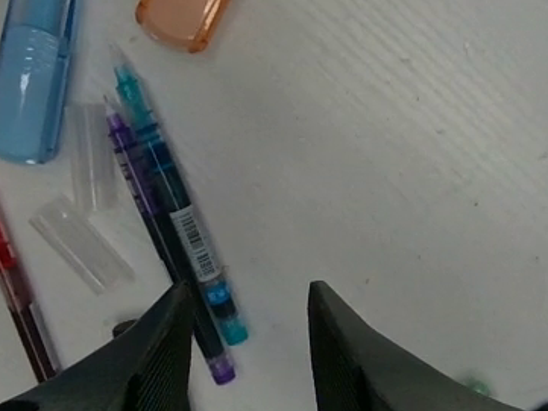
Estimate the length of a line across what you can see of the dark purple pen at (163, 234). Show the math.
Real span ~ 11.9 cm
Edges: (106, 107), (229, 381)
Span in the image = sqrt((229 - 106)**2 + (381 - 107)**2) = 300 px
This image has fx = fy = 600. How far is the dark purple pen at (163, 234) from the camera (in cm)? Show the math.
Depth = focal length * real span / span in the image = 600 * 11.9 / 300 = 23.8 cm
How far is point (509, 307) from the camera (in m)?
0.24
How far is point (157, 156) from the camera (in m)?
0.22
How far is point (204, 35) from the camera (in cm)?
20.6
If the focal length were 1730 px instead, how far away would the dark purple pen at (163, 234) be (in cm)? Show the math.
Depth = focal length * real span / span in the image = 1730 * 11.9 / 300 = 68.6 cm
